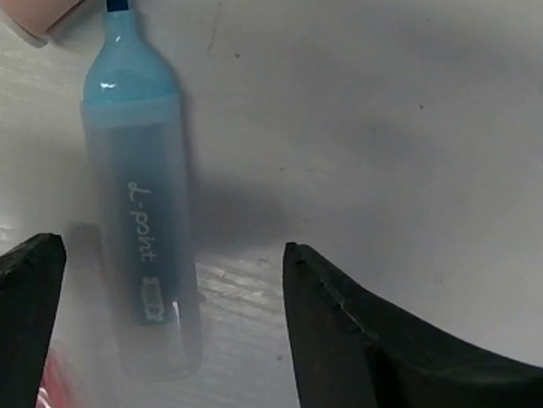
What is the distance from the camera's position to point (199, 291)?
0.17 m

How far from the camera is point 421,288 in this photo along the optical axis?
18.1cm

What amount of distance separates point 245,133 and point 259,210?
22 millimetres

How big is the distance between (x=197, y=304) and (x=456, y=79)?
0.304ft

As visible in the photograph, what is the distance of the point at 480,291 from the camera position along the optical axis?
185 millimetres

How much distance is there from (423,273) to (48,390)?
0.369 feet

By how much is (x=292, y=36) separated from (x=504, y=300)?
0.10 metres

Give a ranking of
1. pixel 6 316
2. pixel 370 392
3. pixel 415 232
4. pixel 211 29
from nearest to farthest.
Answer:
pixel 370 392, pixel 6 316, pixel 211 29, pixel 415 232

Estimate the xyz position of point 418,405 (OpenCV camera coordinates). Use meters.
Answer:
(0.015, 0.021, 0.065)

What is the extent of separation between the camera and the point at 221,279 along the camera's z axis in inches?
6.58

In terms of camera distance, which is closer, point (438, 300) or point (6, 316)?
point (6, 316)

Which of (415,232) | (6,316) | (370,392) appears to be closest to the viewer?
(370,392)

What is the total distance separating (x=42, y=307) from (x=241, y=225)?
0.188ft

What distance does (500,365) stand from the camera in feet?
0.25

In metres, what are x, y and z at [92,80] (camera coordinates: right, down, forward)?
(-0.042, -0.029, 0.133)

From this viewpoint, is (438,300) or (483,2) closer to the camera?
(483,2)

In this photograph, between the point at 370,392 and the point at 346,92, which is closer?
the point at 370,392

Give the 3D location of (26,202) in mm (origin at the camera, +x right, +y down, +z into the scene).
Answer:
(-64, 0, 149)

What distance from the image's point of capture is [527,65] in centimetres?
16.4

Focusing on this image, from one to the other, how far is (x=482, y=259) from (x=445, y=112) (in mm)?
47

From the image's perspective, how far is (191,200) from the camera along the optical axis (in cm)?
15.8

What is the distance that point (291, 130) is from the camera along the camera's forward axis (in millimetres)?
157

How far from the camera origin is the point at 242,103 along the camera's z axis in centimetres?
15.2
